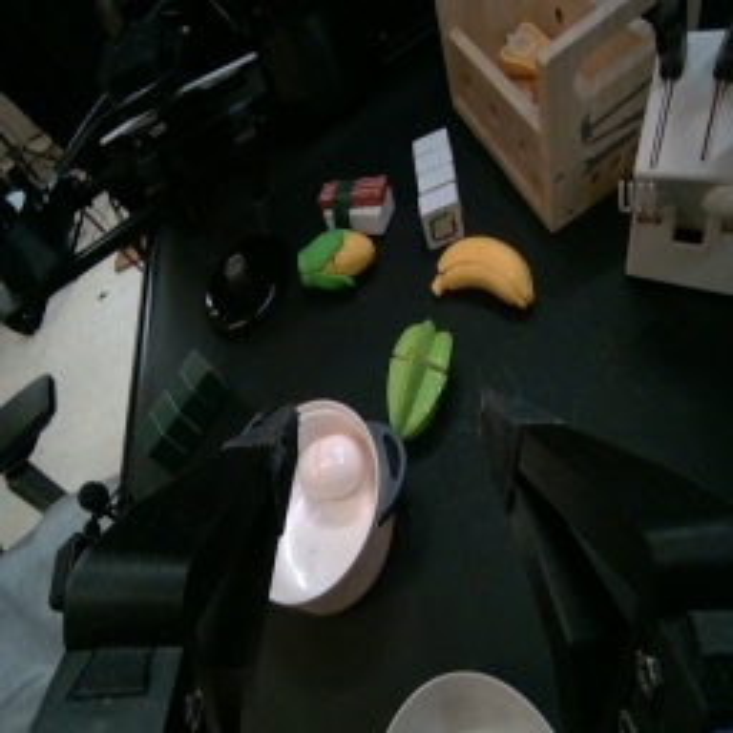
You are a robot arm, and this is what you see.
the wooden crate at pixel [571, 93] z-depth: 12 in
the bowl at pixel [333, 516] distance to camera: 13 in
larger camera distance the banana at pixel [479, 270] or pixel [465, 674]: the banana at pixel [479, 270]
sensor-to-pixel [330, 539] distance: 13 in
